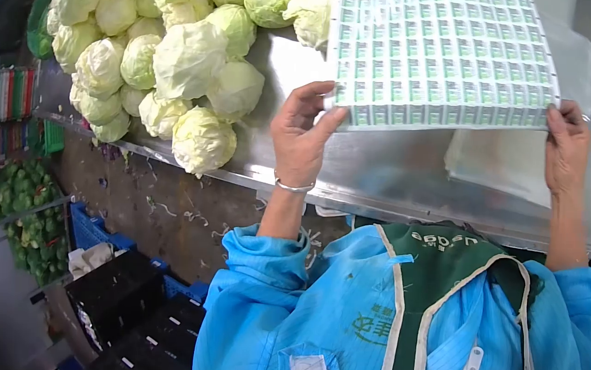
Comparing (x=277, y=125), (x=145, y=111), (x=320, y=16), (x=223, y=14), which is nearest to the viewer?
(x=277, y=125)

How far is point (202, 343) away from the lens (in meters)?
0.213

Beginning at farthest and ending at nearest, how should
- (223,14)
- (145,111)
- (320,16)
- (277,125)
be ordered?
(145,111) → (223,14) → (320,16) → (277,125)

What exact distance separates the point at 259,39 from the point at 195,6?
0.159 metres

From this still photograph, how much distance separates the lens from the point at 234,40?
462mm

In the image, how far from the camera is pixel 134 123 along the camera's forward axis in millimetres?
749

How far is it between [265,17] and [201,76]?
6.02 inches

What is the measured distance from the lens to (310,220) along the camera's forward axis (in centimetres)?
146.3

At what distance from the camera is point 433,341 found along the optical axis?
0.595 ft

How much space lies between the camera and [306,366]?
6.60 inches

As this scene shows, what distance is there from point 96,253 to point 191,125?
5.956ft

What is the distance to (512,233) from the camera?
416 mm

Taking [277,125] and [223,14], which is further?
[223,14]

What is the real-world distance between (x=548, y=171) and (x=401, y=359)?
29.0 centimetres

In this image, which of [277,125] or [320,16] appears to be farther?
[320,16]

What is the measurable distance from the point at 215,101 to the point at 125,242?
191.6cm

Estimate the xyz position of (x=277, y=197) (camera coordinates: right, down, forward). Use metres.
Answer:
(-0.022, 0.015, 0.339)

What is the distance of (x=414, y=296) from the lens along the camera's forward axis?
0.227 metres

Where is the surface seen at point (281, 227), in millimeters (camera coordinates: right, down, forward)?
(-18, 52, 347)

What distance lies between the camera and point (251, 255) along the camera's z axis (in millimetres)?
326

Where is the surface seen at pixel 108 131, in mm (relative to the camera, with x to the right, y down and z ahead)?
(-521, -132, 642)

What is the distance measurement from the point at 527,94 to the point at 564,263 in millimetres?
226
